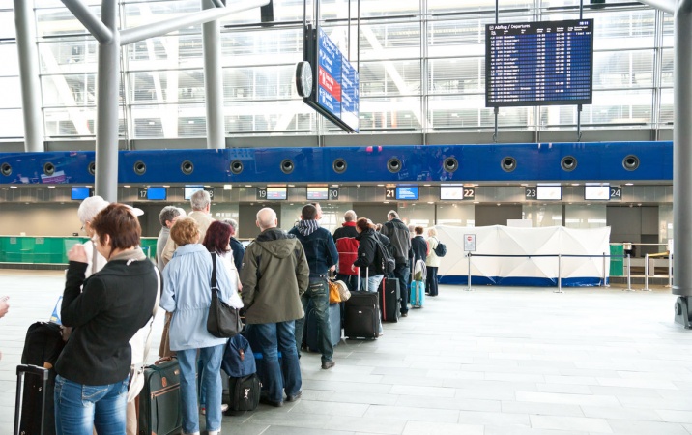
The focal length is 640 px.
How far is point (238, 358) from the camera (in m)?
5.336
